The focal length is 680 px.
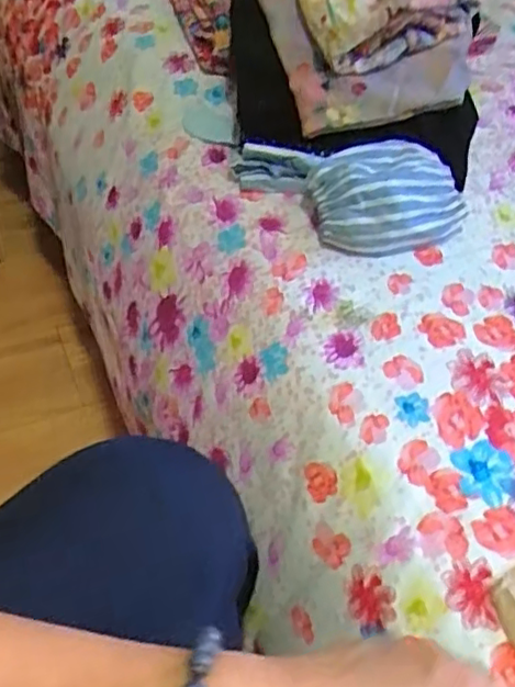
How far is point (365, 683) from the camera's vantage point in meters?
0.279

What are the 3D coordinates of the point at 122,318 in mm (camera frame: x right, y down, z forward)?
(-135, -25, 681)

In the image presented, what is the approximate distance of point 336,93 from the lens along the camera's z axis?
0.572 meters

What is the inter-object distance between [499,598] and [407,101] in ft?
1.268

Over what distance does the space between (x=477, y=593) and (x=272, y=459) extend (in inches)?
6.50

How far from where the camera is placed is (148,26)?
0.725 m

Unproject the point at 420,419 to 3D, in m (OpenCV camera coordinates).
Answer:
(0.113, 0.053, 0.479)

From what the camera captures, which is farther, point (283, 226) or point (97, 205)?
point (97, 205)

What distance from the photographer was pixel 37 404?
3.362 ft

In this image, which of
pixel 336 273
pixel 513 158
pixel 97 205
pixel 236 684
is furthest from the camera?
pixel 97 205

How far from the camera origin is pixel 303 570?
0.479 m

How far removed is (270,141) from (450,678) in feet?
1.467

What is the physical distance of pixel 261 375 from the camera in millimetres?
529

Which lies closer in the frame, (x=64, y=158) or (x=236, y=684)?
(x=236, y=684)

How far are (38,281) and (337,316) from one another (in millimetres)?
782

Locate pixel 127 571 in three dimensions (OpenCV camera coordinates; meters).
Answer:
(-0.082, 0.143, 0.437)

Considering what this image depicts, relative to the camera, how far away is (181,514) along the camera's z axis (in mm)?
439

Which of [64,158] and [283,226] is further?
[64,158]

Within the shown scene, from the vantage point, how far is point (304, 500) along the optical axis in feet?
1.592

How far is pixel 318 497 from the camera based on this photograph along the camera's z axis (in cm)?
47.8

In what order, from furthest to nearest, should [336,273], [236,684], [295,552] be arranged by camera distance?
[336,273]
[295,552]
[236,684]

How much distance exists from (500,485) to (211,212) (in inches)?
12.85

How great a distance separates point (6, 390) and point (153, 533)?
0.662 m
